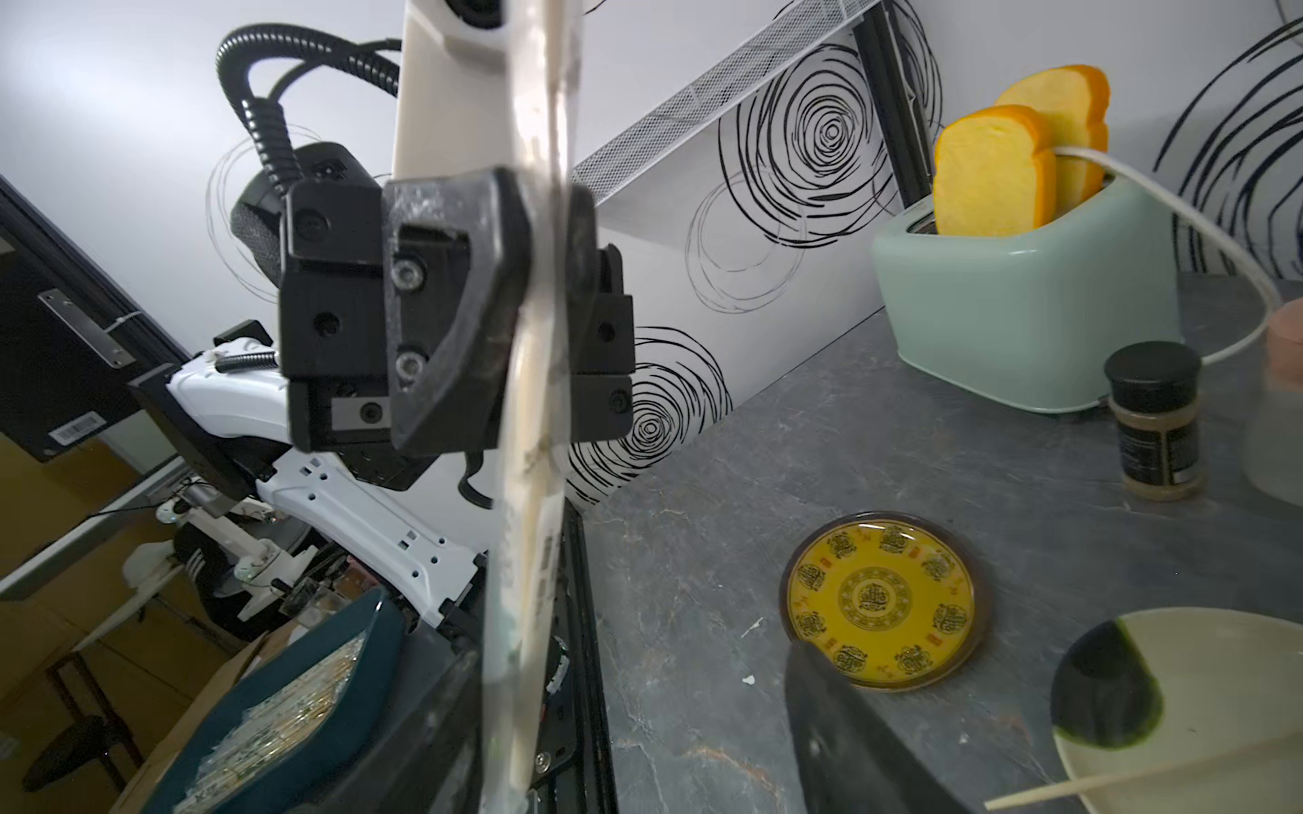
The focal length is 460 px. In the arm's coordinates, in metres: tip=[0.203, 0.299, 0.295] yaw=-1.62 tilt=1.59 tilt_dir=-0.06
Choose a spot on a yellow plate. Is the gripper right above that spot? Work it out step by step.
Yellow plate: pixel (884, 600)
Going straight down, the gripper lands at: (641, 665)
Error right in the image ≈ 0.066 m
Error up in the image ≈ 0.206 m
Image right, in the arm's axes = (cos(yaw), sin(yaw)) = (cos(-1.62), sin(-1.62)) = (-0.049, -0.999)
Image up, in the arm's axes = (-sin(yaw), cos(yaw)) = (0.999, -0.049)
Move = error right × image right + error up × image up = 0.066 × (-0.049, -0.999) + 0.206 × (0.999, -0.049) = (0.203, -0.076) m
Goal = tip + move = (0.203, 0.299) + (0.203, -0.076) = (0.406, 0.223) m
Distance to move = √(0.203² + (-0.076)²) = 0.217 m
Lined up (within 0.02 m)? 0.217 ≥ 0.02, so no
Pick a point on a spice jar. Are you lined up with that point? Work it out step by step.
Spice jar: pixel (1151, 371)
Going straight down, the gripper lands at: (641, 665)
Error right in the image ≈ 0.263 m
Error up in the image ≈ 0.201 m
Image right, in the arm's axes = (cos(yaw), sin(yaw)) = (cos(-1.62), sin(-1.62)) = (-0.049, -0.999)
Image up, in the arm's axes = (-sin(yaw), cos(yaw)) = (0.999, -0.049)
Move = error right × image right + error up × image up = 0.263 × (-0.049, -0.999) + 0.201 × (0.999, -0.049) = (0.188, -0.273) m
Goal = tip + move = (0.203, 0.299) + (0.188, -0.273) = (0.391, 0.026) m
Distance to move = √(0.188² + (-0.273)²) = 0.331 m
Lined up (within 0.02 m)? 0.331 ≥ 0.02, so no
